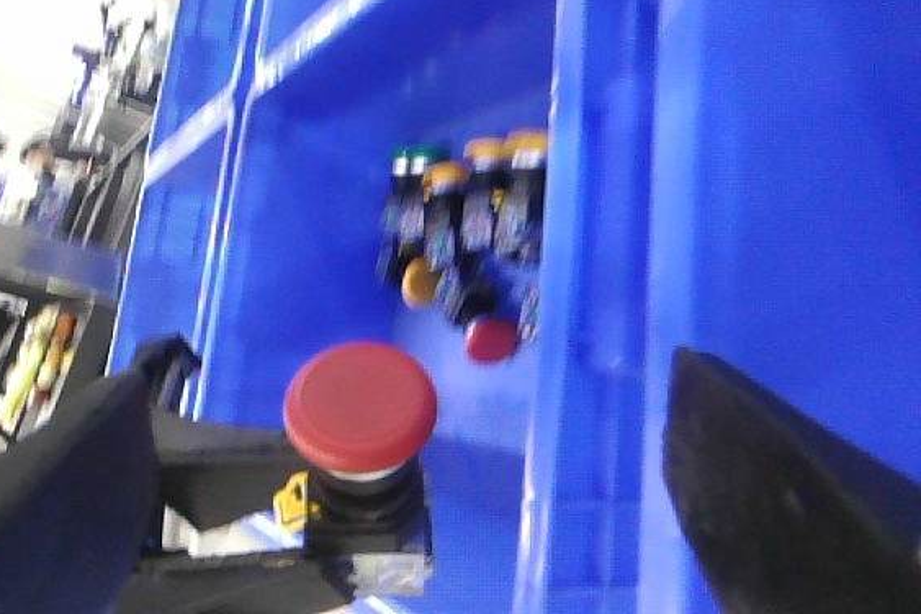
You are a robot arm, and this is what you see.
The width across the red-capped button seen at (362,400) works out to 3.7 cm.
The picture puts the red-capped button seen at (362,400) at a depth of 20.0 cm.
